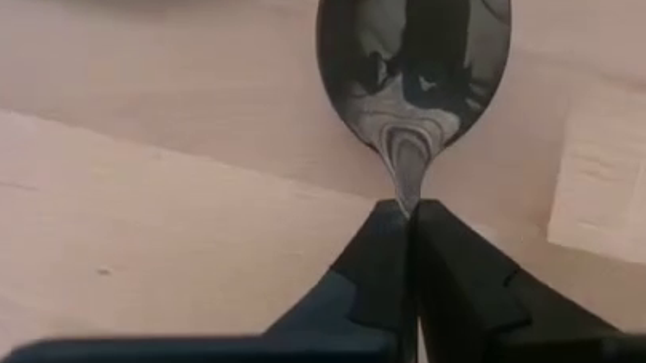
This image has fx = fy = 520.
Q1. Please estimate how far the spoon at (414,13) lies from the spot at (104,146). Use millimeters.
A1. 82 mm.

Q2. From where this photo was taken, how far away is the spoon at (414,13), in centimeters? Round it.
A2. 10 cm.

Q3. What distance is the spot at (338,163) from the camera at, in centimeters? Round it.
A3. 13 cm.

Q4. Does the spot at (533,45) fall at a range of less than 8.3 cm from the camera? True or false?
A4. False.

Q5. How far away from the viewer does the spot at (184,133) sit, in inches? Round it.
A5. 5 in.

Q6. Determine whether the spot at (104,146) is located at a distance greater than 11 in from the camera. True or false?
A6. False.

